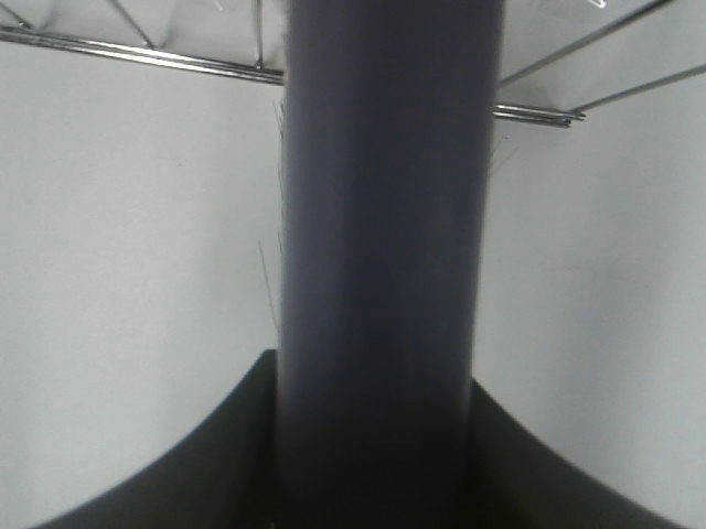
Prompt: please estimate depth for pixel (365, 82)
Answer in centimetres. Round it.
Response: 9 cm

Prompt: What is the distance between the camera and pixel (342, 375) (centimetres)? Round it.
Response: 9 cm

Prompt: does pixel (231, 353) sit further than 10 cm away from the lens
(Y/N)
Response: Y

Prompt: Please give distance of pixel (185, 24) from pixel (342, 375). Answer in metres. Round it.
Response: 0.15 m

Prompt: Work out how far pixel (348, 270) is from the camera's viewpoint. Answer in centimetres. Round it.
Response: 9 cm

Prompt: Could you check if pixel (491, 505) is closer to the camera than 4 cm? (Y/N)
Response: N

